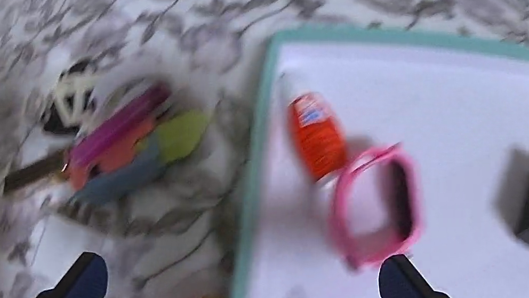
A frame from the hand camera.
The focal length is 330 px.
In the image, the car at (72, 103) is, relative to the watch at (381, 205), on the left.
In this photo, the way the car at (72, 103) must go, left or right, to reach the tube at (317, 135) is right.
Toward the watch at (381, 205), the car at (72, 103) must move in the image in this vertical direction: down.
